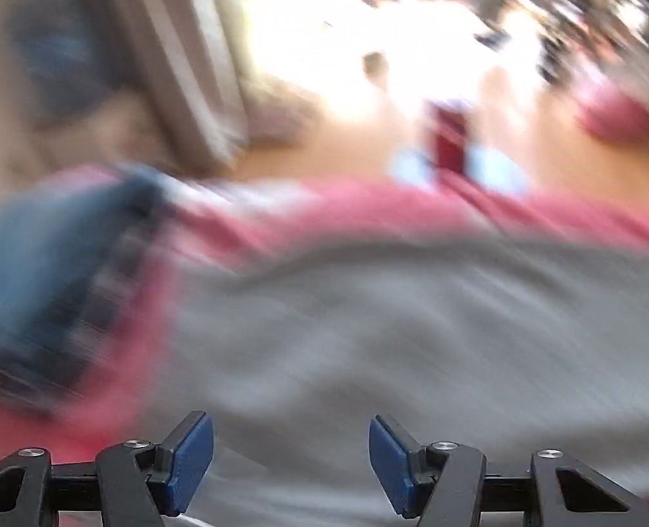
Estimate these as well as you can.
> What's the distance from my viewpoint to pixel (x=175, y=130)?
137.5cm.
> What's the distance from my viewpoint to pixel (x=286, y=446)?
27.1cm.
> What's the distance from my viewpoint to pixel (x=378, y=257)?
36.2cm.
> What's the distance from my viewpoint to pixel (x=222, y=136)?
146.5cm.
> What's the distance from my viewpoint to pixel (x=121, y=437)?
29.4cm.
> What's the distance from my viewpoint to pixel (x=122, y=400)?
31.7cm.
